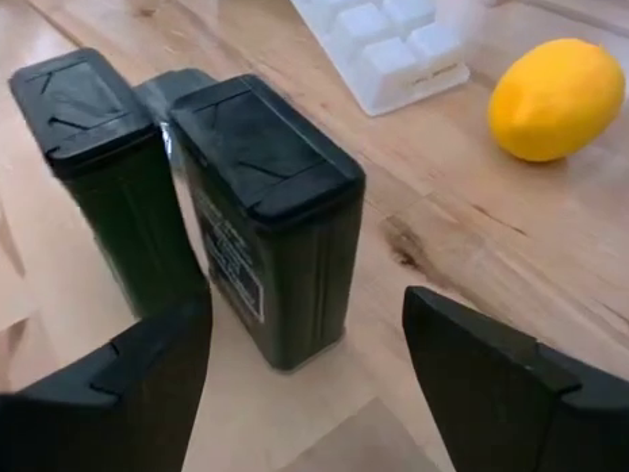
> For this image, determine the depth of pixel <464, 139>.
Options: 19.0 inches | 4.6 inches | 9.4 inches
9.4 inches
> What's the length of the vector from pixel <457, 153> to pixel <20, 200>?
Options: 19.7 inches | 13.1 inches | 8.8 inches
8.8 inches
> Which of these two is further from the camera: pixel <141, 428>, pixel <457, 153>?
Options: pixel <457, 153> | pixel <141, 428>
pixel <457, 153>
> Tell me the distance between pixel <398, 369> and pixel <471, 194>.
Options: 3.8 inches | 9.8 inches | 6.1 inches | 2.4 inches
3.8 inches
> how far away is pixel <471, 194> from the camera in this shot
Options: 41.8 inches | 8.4 inches | 14.3 inches | 24.4 inches
8.4 inches
> distance pixel <27, 327> and pixel <464, 139>
Options: 4.2 inches | 2.0 inches | 8.8 inches | 0.9 inches
8.8 inches
